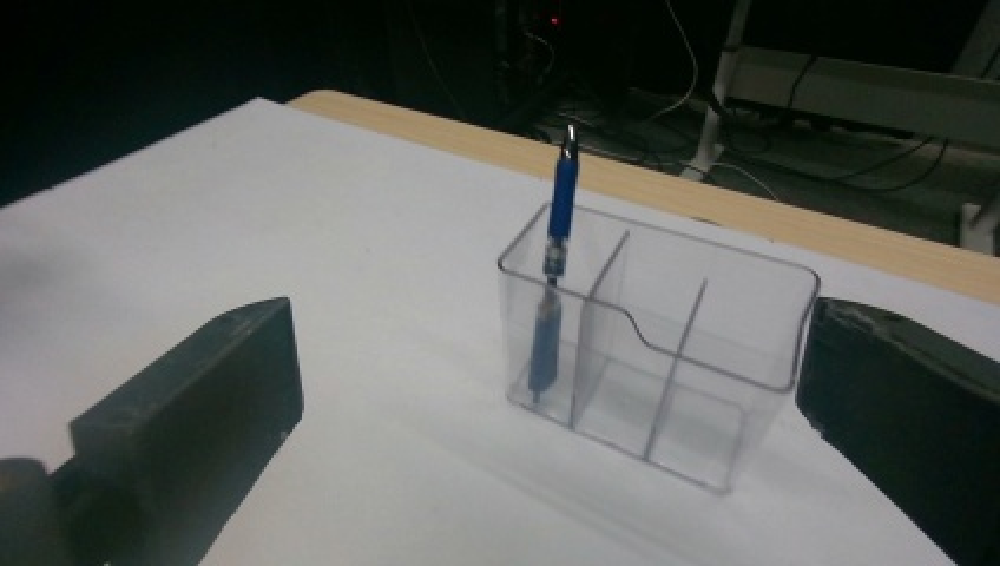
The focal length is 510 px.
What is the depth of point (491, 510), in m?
0.248
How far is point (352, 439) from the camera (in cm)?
27.9
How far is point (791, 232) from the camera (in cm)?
43.9
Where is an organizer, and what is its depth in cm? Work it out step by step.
Position in the image: (682, 328)
Edges: (613, 446), (670, 232)
Apparent span = sqrt((670 - 613)^2 + (446 - 232)^2) = 221 px
Actual span ≈ 11.3 cm
Distance from the camera = focal length * actual span / apparent span = 510 * 11.3 / 221 = 26.1 cm
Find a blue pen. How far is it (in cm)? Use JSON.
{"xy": [543, 371], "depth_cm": 25.7}
